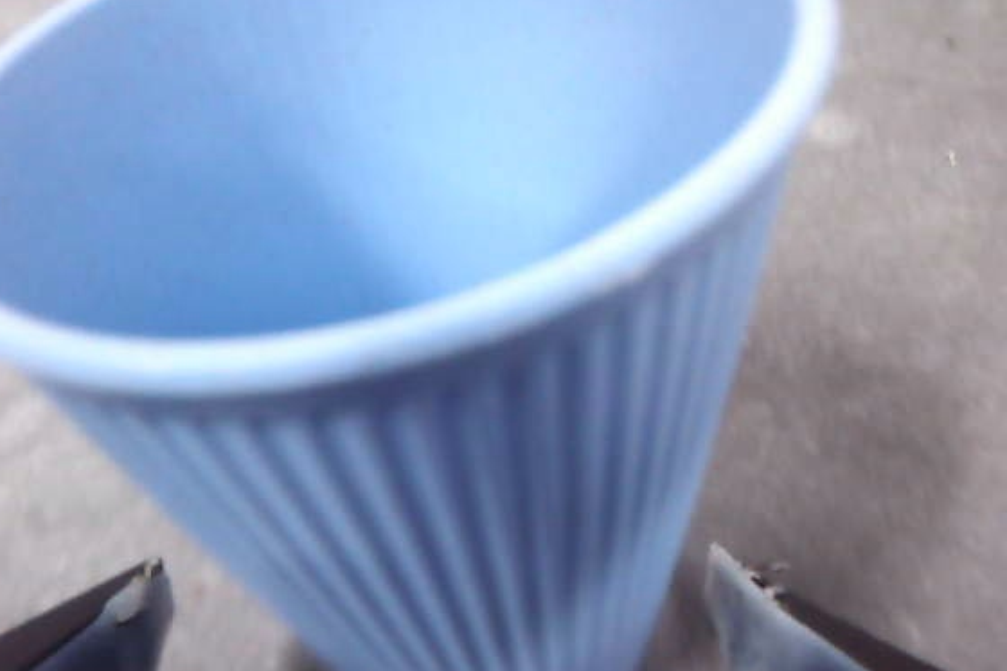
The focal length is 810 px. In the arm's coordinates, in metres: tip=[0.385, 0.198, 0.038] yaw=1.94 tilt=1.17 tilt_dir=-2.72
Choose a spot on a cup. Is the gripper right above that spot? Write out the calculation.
Cup: at (450, 483)
Going straight down, the gripper lands at: (462, 662)
Offset right in the image ≈ 0.008 m
Offset up in the image ≈ -0.035 m, after correcting for the viewing angle (in raw pixels, the point is above the landing spot)
Image right, in the arm's axes = (cos(yaw), sin(yaw)) = (cos(1.94), sin(1.94)) = (-0.361, 0.933)
Image up, in the arm's axes = (-sin(yaw), cos(yaw)) = (-0.933, -0.361)
Move = offset right × image right + offset up × image up = 0.008 × (-0.361, 0.933) + (-0.035) × (-0.933, -0.361) = (0.030, 0.020) m
Goal = tip + move = (0.385, 0.198) + (0.030, 0.020) = (0.415, 0.218) m
Length of the move = √(0.030² + 0.020²) = 0.036 m
Lined up (within 0.02 m)? 0.036 ≥ 0.02, so no
